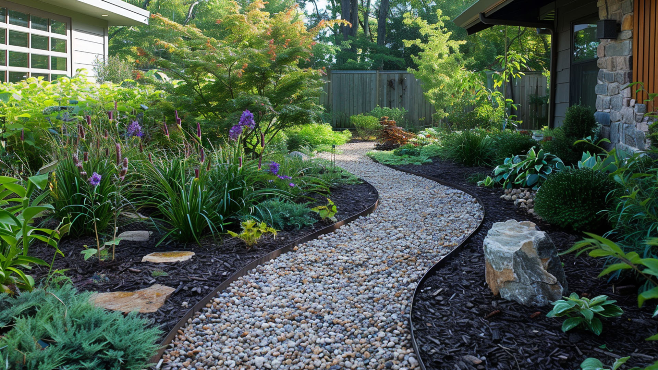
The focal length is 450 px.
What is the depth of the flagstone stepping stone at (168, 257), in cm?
304.7
